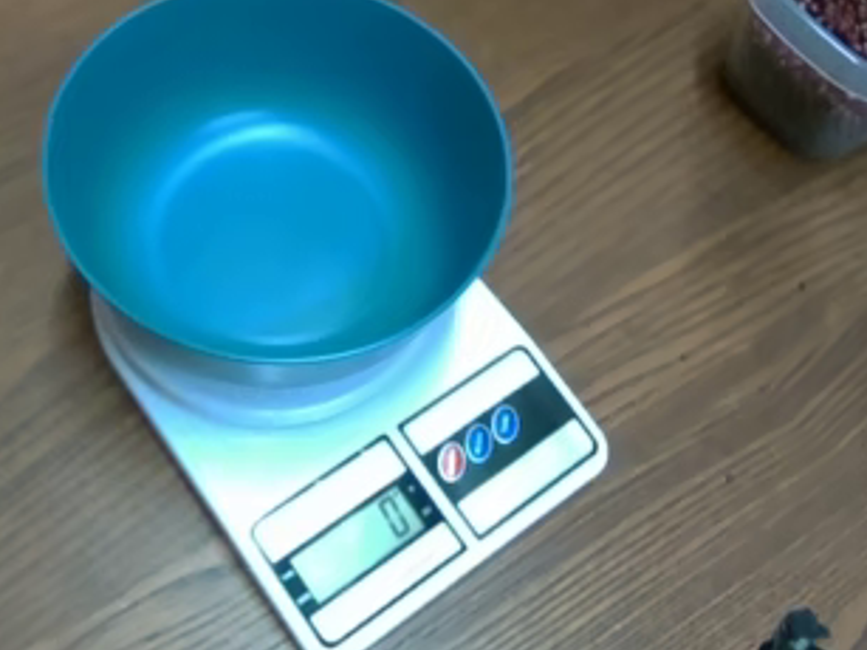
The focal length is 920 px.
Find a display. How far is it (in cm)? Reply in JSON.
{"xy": [385, 524], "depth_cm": 35.8}
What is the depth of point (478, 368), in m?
0.384
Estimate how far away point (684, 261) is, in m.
0.442
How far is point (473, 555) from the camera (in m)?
0.360
